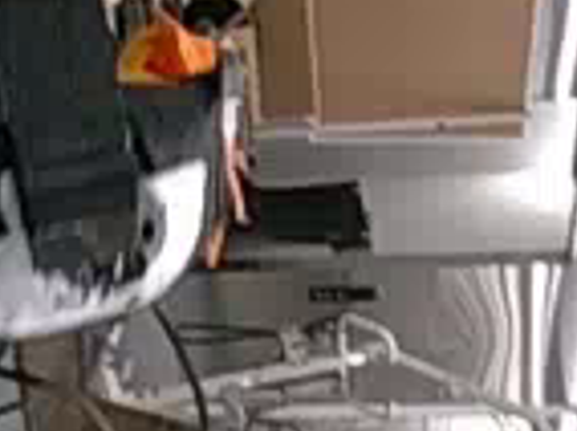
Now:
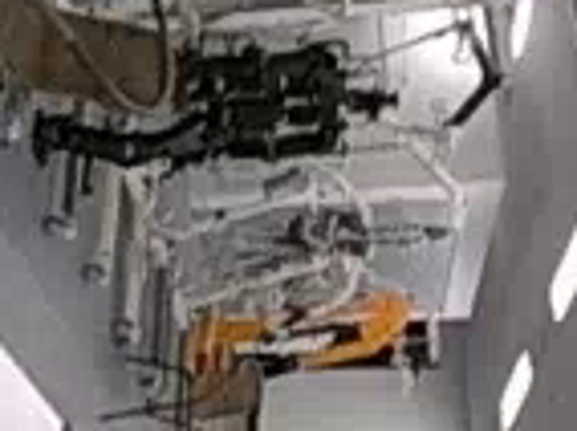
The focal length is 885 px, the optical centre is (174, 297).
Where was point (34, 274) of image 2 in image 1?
out of view
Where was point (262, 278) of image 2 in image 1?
out of view
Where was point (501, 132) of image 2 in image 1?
out of view
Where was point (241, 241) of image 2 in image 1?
out of view
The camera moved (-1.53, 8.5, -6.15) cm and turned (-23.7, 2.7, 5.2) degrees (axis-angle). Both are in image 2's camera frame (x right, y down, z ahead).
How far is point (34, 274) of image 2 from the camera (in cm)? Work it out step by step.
Same point in image 1: out of view, so can't triangulate
Estimated depth ≈ 347.0 cm
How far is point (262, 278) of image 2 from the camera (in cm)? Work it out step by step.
Same point in image 1: out of view, so can't triangulate
Estimated depth ≈ 540.6 cm
